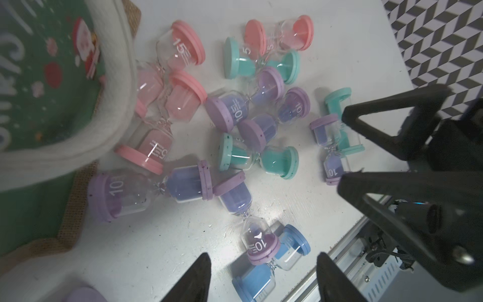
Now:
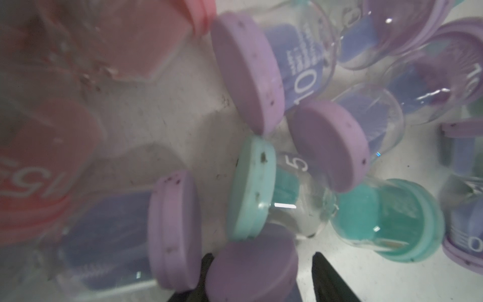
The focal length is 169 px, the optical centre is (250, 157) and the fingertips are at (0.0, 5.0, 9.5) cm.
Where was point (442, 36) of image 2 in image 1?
[286, 93]
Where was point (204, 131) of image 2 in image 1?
[207, 135]
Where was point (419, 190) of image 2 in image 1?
[292, 149]
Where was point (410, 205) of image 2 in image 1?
[286, 154]
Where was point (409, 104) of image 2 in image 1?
[286, 117]
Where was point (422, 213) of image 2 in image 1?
[291, 157]
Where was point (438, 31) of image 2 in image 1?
[287, 91]
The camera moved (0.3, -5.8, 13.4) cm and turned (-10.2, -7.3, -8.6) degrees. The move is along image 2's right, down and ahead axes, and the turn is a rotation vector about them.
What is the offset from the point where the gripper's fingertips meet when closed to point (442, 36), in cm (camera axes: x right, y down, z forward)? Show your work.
Same point in image 1: (286, 93)
Lens distortion: small
Without the rotation = (286, 93) rotated by (10.2, 7.3, 8.6) degrees = (327, 61)
Shift in x = 327 - 442 = -115 px
Pixels from centre = 327 - 250 = 77 px
Depth = (focal length × move right - pixels from centre × move ahead) / shift = (169 × 0.3 - 77 × 13.4) / (-115) = (50.7 - 1031.8) / (-115) = -981.1 / (-115) = 8.5 cm
Right of the camera ≈ 9.7 cm
Down from the camera ≈ -5.8 cm
Offset = (right, down, depth) - fingertips = (9.7, -5.8, 8.5) - (0.0, 5.0, 9.5) = (9.7, -10.8, -1.0) cm
Between the fingers? no
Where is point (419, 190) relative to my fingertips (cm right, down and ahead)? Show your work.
Same point in image 1: (292, 149)
Lens distortion: small
Without the rotation = (292, 149) rotated by (10.2, 7.3, 8.6) degrees = (320, 126)
Shift in x = 320 - 419 = -99 px
Pixels from centre = 320 - 250 = 70 px
Depth = (focal length × move right - pixels from centre × move ahead) / shift = (169 × 0.3 - 70 × 13.4) / (-99) = (50.7 - 938) / (-99) = -887.3 / (-99) = 9.0 cm
Right of the camera ≈ 9.0 cm
Down from the camera ≈ 1.6 cm
Offset = (right, down, depth) - fingertips = (9.0, 1.6, 9.0) - (0.0, 5.0, 9.5) = (9.0, -3.4, -0.5) cm
Between the fingers? no
